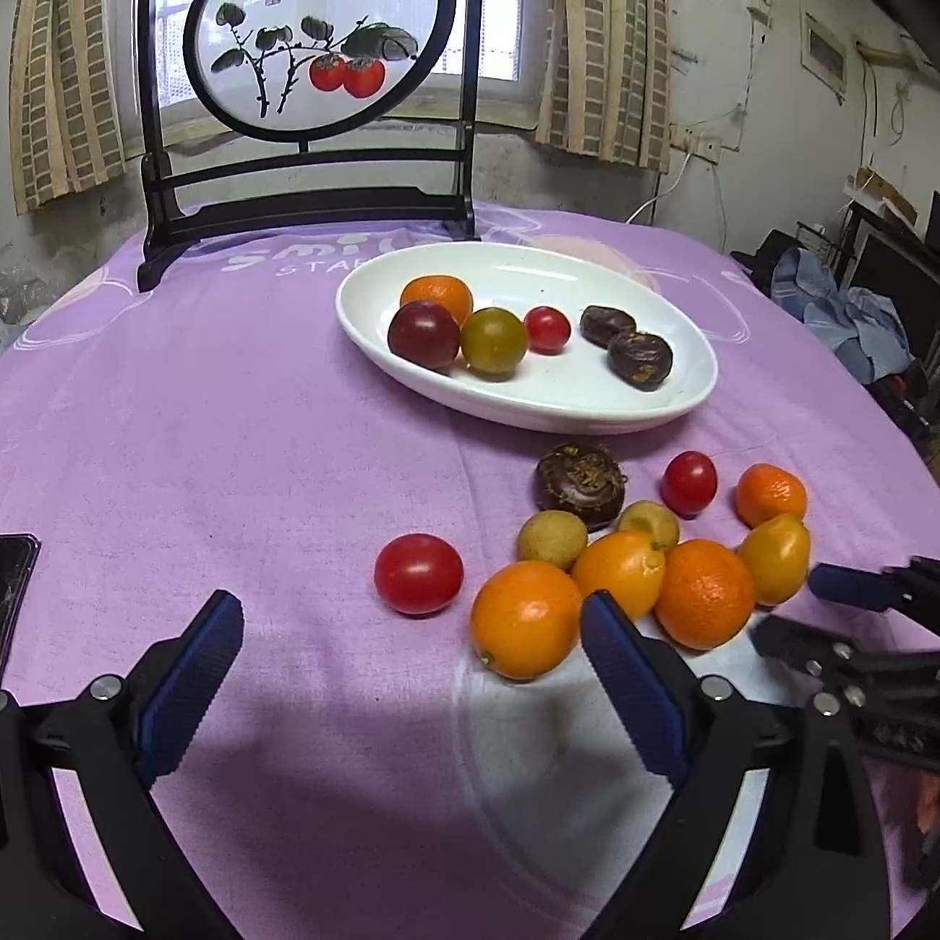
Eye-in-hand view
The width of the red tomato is 30mm.
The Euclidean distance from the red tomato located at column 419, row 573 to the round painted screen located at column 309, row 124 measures 445mm.
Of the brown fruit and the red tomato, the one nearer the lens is the red tomato.
